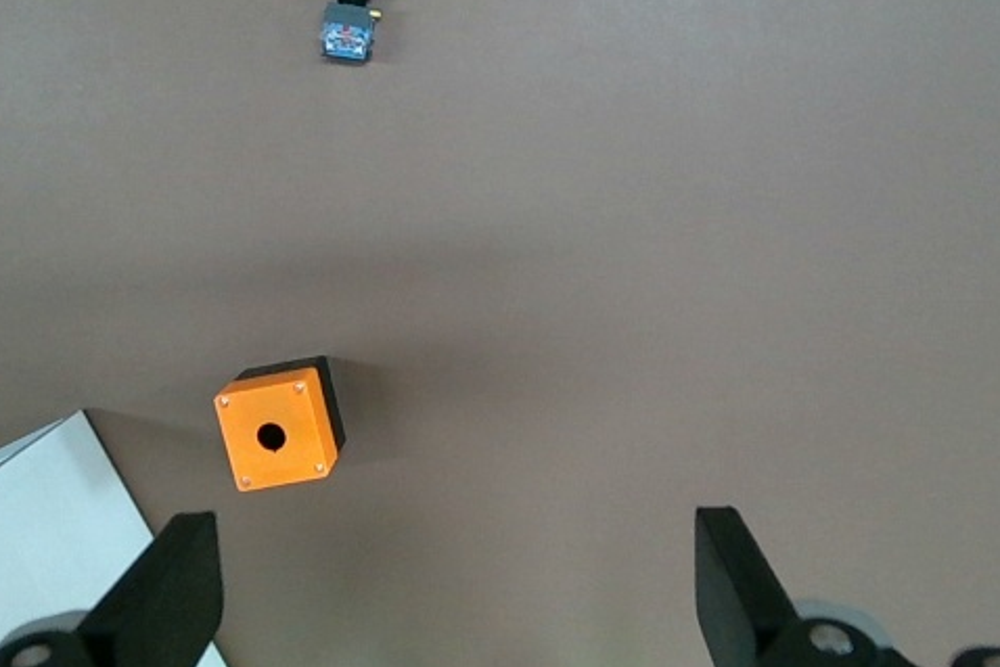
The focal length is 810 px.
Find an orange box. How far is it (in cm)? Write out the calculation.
Location: (281, 423)
Edge pixels: (267, 367), (293, 481)
Apparent span = √((293 - 267)² + (481 - 367)²) = 117 px
Real span ≈ 8.9 cm
Distance from the camera = focal length · real span / apparent span = 810 · 8.9 / 117 = 61.6 cm
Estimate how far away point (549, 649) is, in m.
0.70
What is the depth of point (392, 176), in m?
0.64
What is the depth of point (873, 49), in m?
0.61
